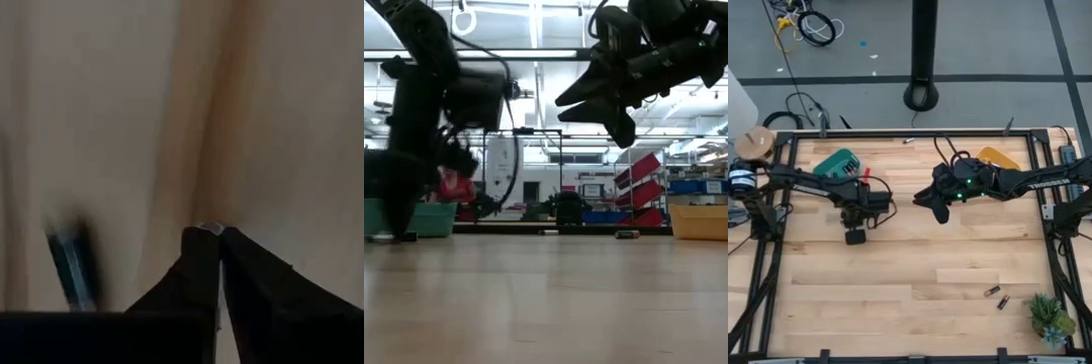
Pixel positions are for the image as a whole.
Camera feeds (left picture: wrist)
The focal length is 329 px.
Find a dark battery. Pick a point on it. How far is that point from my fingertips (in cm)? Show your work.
Where the fingertips would meet: at (218, 242), depth ~ 11.0 cm
Dark battery: at (71, 267), depth ~ 11.4 cm
Forward = object depth - fingertip depth = 11.4 - 11.0 = 0.4 cm
Right of the fingertips ~ -5.1 cm
Down from the fingertips ~ 1.0 cm
Distance = sqrt(forward**2 + right**2 + down**2) = sqrt(0.4**2 + (-5.1)**2 + 1.0**2) = 5.2 cm
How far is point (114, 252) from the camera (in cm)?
12.1
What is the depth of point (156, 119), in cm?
9.9
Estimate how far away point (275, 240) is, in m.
0.113
